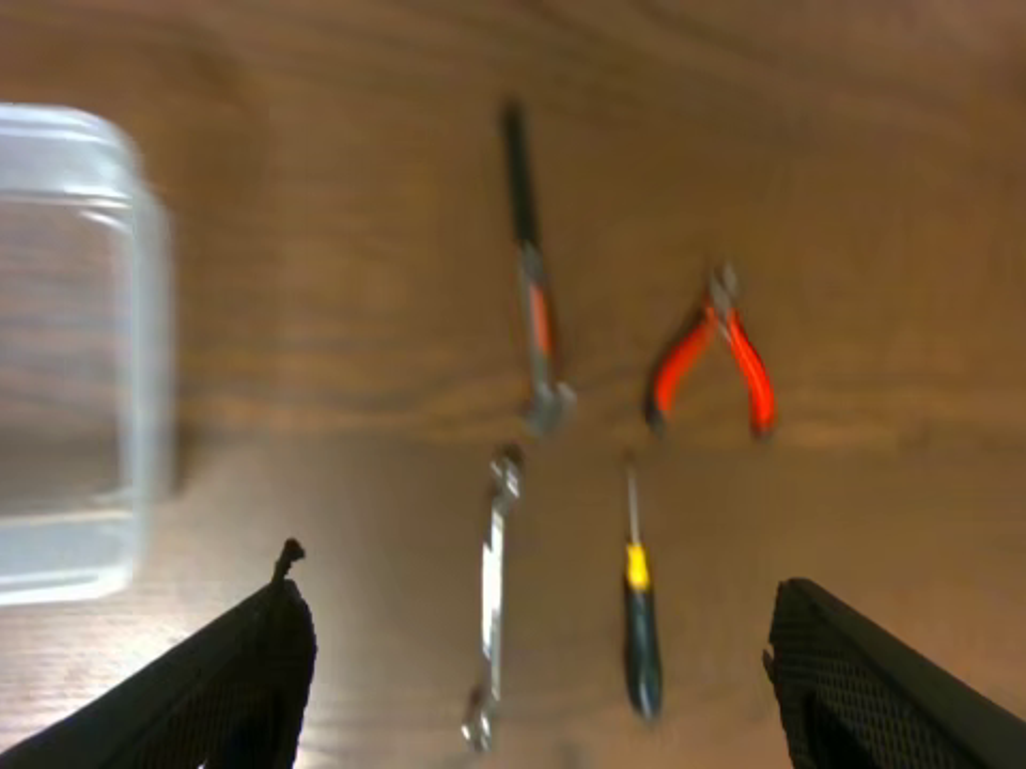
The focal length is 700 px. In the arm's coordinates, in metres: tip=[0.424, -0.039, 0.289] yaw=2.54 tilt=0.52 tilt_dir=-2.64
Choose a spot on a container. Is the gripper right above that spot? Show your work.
Container: pixel (13, 225)
Going straight down, the gripper lands at: (400, 460)
Offset right in the image ≈ -0.191 m
Offset up in the image ≈ 0.118 m
Image right, in the arm's axes = (cos(yaw), sin(yaw)) = (cos(2.54), sin(2.54)) = (-0.824, 0.566)
Image up, in the arm's axes = (-sin(yaw), cos(yaw)) = (-0.566, -0.824)
Move = offset right × image right + offset up × image up = -0.191 × (-0.824, 0.566) + 0.118 × (-0.566, -0.824) = (0.091, -0.205) m
New position = tip + move = (0.424, -0.039) + (0.091, -0.205) = (0.515, -0.244) m
Distance to move = √(0.091² + (-0.205)²) = 0.224 m
Lined up (within 0.02 m)? 0.224 ≥ 0.02, so no
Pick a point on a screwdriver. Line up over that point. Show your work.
Screwdriver: pixel (640, 609)
Going straight down, the gripper lands at: (400, 460)
Offset right in the image ≈ 0.139 m
Offset up in the image ≈ -0.088 m
Image right, in the arm's axes = (cos(yaw), sin(yaw)) = (cos(2.54), sin(2.54)) = (-0.824, 0.566)
Image up, in the arm's axes = (-sin(yaw), cos(yaw)) = (-0.566, -0.824)
Move = offset right × image right + offset up × image up = 0.139 × (-0.824, 0.566) + (-0.088) × (-0.566, -0.824) = (-0.065, 0.151) m
New position = tip + move = (0.424, -0.039) + (-0.065, 0.151) = (0.359, 0.112) m
Distance to move = √((-0.065)² + 0.151²) = 0.164 m
Already lined up (within 0.02 m)? 0.164 ≥ 0.02, so no
